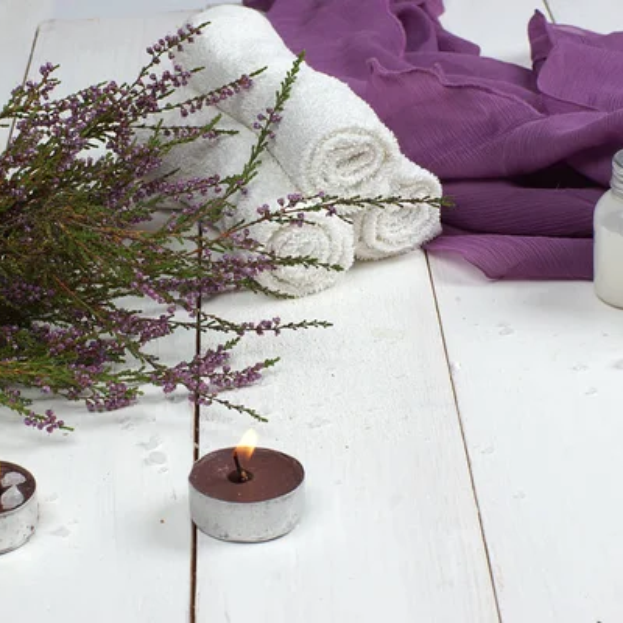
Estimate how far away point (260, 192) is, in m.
0.998
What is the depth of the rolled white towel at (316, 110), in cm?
99.1
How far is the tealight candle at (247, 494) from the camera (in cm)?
84.3
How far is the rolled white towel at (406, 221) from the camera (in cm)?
101.3
